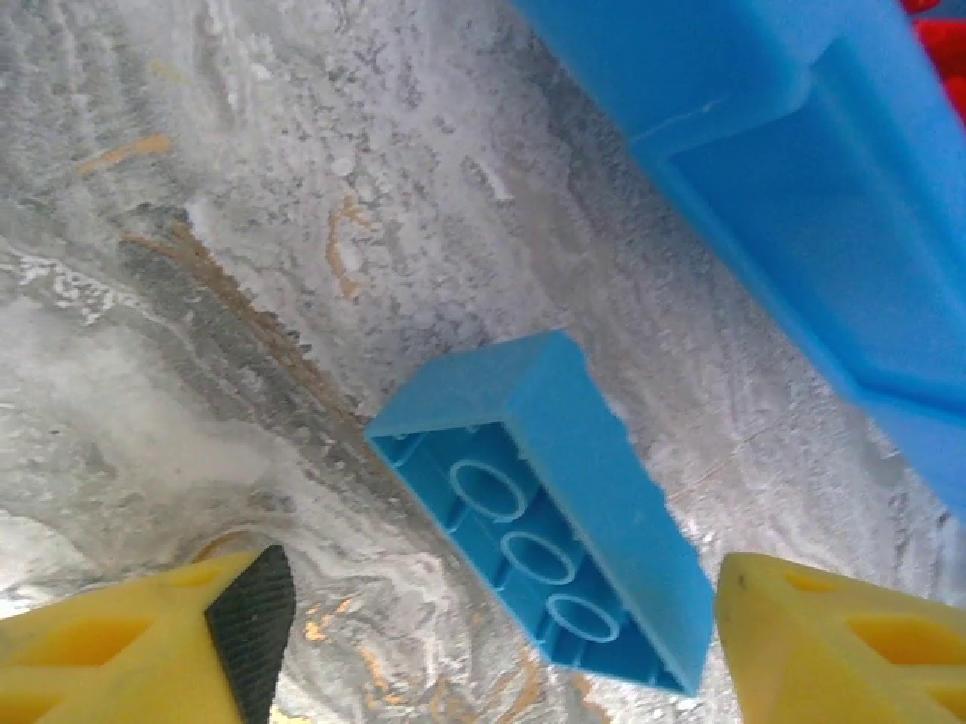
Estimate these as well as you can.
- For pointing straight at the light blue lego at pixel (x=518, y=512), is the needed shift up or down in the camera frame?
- up
